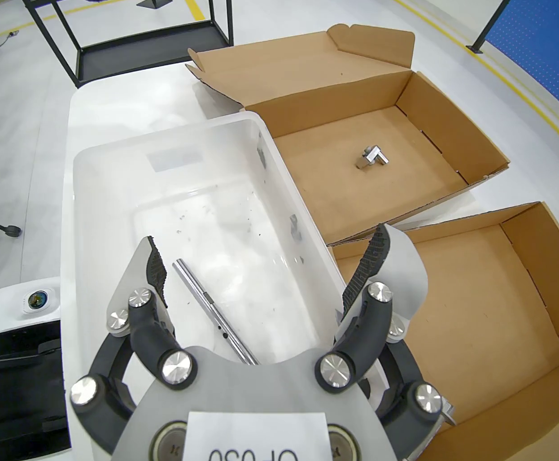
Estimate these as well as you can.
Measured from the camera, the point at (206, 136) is 24.1 cm away.
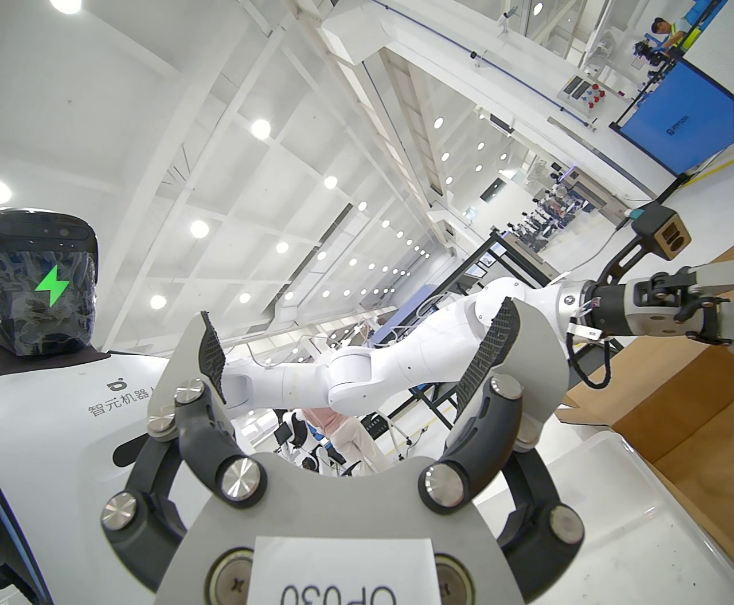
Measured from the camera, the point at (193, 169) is 313.7 cm away.
